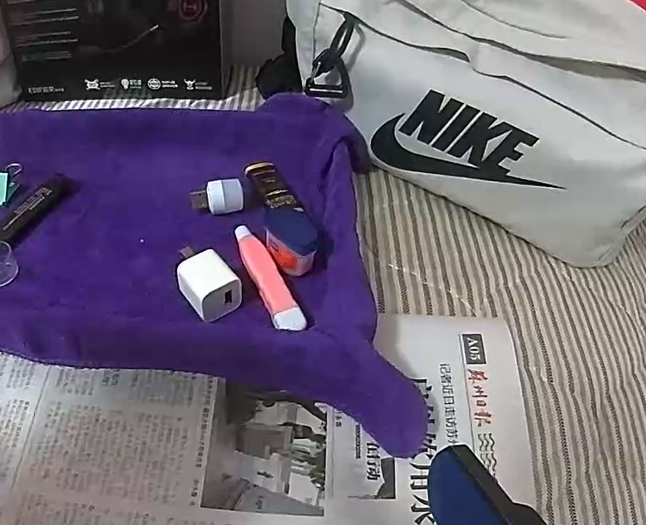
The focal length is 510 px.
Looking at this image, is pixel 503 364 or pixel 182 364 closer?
pixel 182 364

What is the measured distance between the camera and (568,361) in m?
0.31

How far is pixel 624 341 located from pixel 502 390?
13.2 centimetres

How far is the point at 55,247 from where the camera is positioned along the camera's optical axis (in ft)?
1.02

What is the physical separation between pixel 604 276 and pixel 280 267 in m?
0.26

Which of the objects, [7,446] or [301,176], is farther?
[301,176]

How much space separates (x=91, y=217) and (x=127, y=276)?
0.219ft

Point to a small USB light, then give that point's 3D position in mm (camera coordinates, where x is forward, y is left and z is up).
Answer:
[222, 194], at (333, 66, 46)

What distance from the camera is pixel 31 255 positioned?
30.2 cm

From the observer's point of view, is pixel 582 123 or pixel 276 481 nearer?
pixel 276 481

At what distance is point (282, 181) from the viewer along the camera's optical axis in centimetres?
36.4

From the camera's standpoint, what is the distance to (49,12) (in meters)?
0.37

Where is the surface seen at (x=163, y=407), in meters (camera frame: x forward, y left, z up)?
(0.251, 0.083, -0.077)

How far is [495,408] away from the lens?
268 mm

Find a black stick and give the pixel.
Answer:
(31, 207)

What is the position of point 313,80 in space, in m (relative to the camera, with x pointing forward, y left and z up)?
(0.354, 0.003, 0.132)

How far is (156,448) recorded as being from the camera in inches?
9.23

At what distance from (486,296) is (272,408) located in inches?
6.55

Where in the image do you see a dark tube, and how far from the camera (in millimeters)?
(273,187), 358 millimeters

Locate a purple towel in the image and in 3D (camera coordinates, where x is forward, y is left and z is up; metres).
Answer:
[108, 268], at (0.303, 0.135, -0.003)

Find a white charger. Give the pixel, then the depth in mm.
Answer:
(209, 284), 272 mm

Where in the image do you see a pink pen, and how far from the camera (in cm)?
[270,275], 30.0 cm

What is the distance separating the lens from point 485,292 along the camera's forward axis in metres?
0.34
